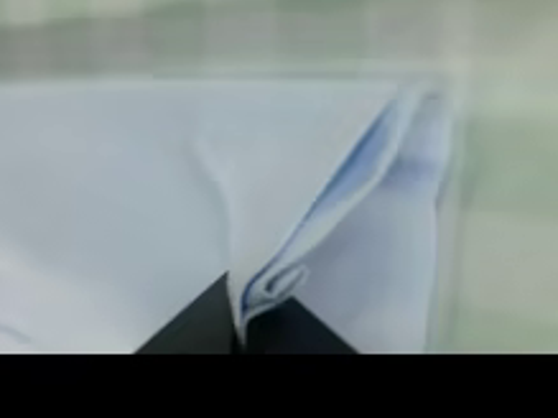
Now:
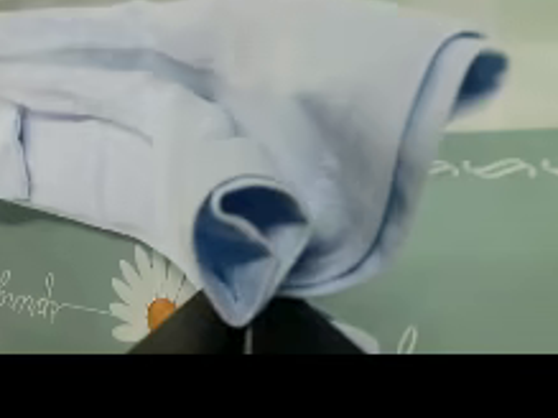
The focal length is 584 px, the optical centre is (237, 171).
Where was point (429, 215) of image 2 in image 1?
out of view
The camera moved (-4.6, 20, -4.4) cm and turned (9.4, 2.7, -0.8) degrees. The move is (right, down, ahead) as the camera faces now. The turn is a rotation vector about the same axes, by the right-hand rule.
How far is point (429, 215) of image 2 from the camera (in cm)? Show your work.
Same point in image 1: out of view, so can't triangulate
Depth by eye ≈ 30.7 cm
